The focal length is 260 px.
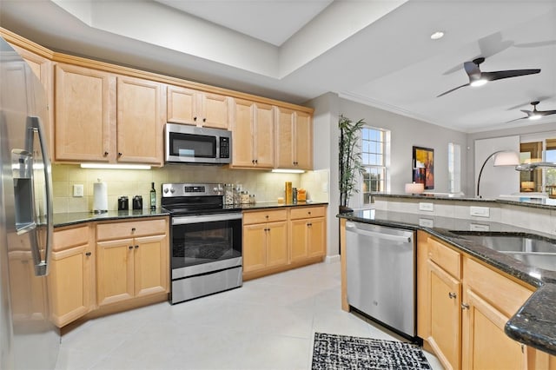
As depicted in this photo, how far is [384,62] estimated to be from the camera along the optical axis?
288cm

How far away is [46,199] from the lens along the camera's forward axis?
145 centimetres

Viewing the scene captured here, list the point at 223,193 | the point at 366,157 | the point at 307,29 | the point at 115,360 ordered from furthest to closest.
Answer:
the point at 366,157
the point at 223,193
the point at 307,29
the point at 115,360

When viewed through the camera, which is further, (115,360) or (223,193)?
(223,193)

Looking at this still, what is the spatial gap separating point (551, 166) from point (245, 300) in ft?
8.82

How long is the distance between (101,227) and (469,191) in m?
8.95

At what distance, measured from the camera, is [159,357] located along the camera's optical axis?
1843mm

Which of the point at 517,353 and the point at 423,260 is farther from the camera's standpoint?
the point at 423,260

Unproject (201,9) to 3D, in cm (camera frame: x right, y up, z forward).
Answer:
(-74, 171, 255)

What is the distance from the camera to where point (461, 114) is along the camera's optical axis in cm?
599

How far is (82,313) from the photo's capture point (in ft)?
7.23

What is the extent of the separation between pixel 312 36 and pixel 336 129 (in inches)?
58.2

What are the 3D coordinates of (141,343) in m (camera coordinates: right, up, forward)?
(-1.05, -1.21, 2.00)

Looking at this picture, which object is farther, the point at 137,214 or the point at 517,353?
the point at 137,214

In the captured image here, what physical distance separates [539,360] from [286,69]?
3.18m

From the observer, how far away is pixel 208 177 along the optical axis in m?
3.50

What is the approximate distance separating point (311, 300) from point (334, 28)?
2.72m

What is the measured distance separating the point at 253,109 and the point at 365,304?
2632 millimetres

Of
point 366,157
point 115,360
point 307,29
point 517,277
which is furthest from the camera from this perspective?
point 366,157

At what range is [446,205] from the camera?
2309mm

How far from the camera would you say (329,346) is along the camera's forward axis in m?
1.94

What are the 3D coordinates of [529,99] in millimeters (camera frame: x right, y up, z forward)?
(4800, 1633, 4988)

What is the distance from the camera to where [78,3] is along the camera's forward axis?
2080 millimetres
